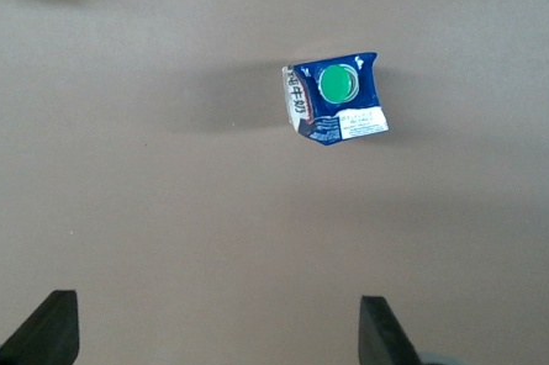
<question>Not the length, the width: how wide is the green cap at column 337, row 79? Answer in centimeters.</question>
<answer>3.1 cm</answer>
